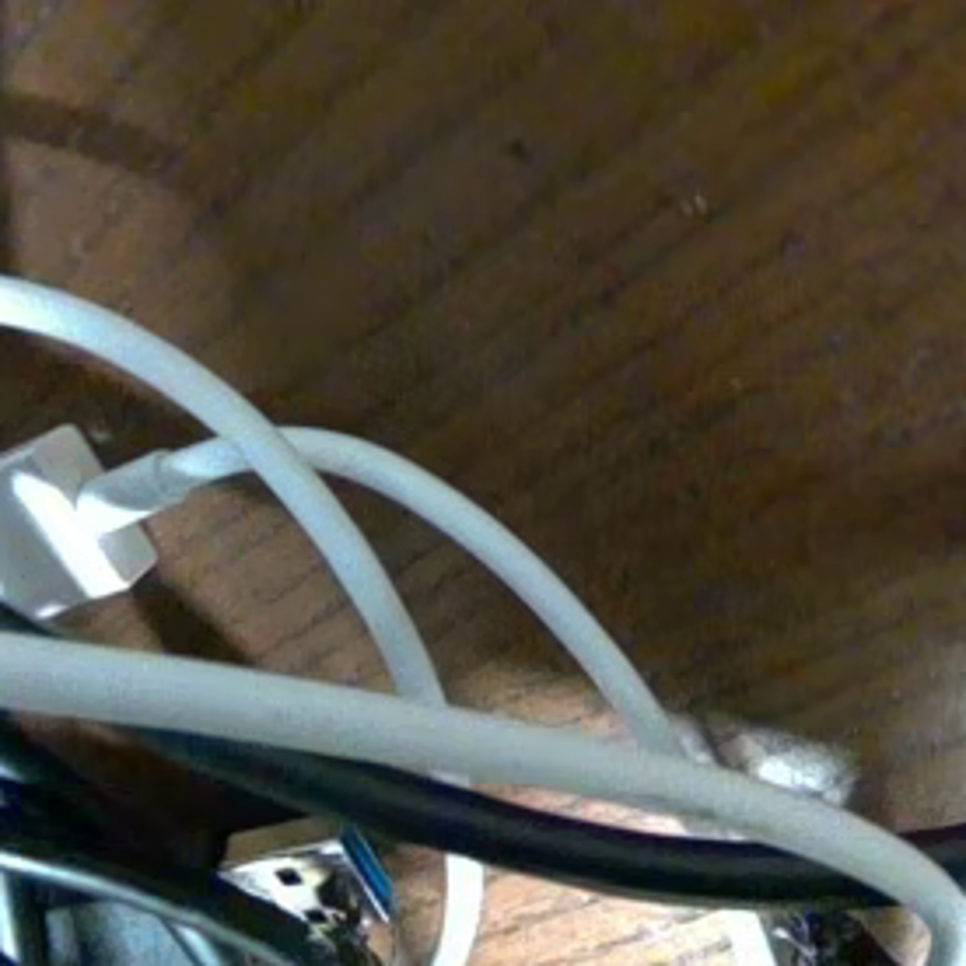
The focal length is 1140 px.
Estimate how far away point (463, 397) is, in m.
0.083
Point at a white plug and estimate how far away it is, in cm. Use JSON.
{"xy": [64, 561], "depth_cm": 9.6}
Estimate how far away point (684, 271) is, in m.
0.075
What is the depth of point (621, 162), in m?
0.072
